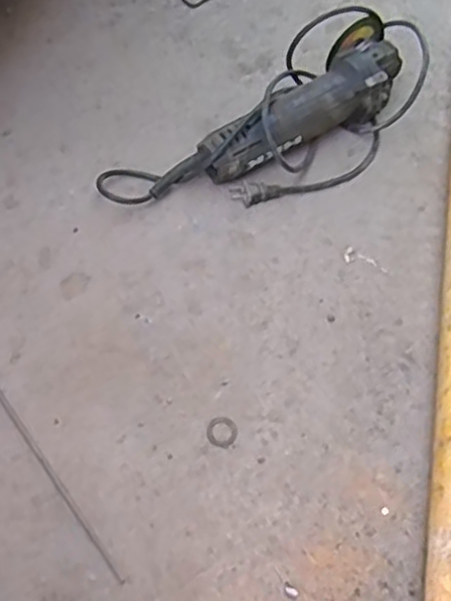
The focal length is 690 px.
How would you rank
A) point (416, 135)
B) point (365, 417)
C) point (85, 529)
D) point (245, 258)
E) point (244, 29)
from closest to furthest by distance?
point (85, 529) < point (365, 417) < point (245, 258) < point (416, 135) < point (244, 29)

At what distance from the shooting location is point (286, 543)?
0.54 m

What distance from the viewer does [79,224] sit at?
0.72m

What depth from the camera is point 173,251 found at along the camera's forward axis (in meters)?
0.70

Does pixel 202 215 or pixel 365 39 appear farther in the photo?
pixel 365 39

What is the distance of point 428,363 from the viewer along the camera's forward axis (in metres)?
0.64

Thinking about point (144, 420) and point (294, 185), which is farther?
point (294, 185)

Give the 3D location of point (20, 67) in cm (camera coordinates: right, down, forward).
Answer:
(-26.8, -30.4, 87.0)

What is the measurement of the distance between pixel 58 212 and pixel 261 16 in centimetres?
43.6

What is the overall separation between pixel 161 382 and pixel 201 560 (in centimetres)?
15.2

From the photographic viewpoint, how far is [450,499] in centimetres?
52.3

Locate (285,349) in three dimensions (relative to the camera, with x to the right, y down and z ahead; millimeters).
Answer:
(54, 44, 640)

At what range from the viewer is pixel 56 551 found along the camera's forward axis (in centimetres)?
53.4

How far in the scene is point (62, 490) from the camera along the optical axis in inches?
21.96

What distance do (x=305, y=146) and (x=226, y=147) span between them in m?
0.11

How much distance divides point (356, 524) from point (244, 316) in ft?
0.68

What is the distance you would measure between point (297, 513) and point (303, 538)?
18 millimetres

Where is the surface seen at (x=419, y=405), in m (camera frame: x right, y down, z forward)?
(0.167, 0.089, 0.614)

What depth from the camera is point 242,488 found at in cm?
56.5

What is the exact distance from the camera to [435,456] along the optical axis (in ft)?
1.82

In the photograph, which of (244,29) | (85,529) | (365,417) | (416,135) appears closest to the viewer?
(85,529)

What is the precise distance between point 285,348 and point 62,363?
0.666 ft

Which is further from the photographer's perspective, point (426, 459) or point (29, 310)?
point (29, 310)
